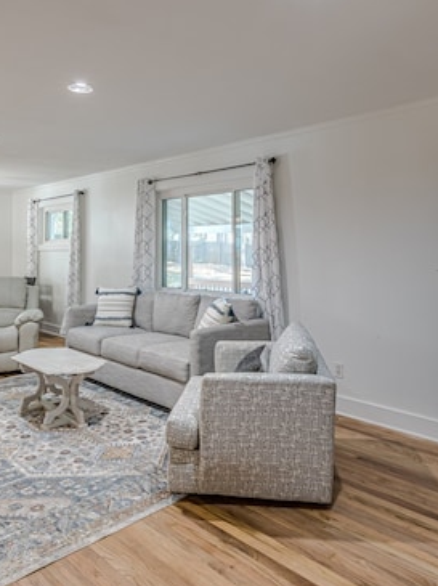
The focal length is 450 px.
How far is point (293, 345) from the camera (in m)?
2.578
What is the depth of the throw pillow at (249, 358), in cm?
284.6
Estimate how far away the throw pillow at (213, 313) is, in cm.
403.9
